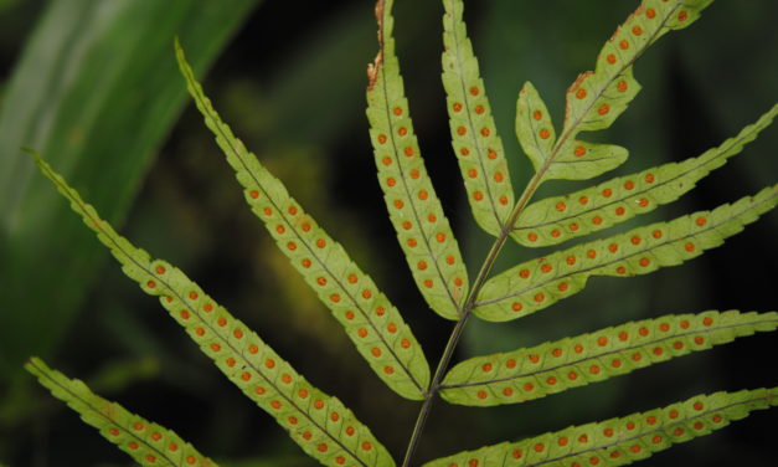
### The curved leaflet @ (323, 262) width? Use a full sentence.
To grasp the curved leaflet @ (323, 262), the gripper must open about 11mm.

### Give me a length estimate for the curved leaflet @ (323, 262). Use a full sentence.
From one end to the other, the curved leaflet @ (323, 262) is roughly 100mm.

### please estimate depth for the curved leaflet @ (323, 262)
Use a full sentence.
The depth at the curved leaflet @ (323, 262) is 269mm.

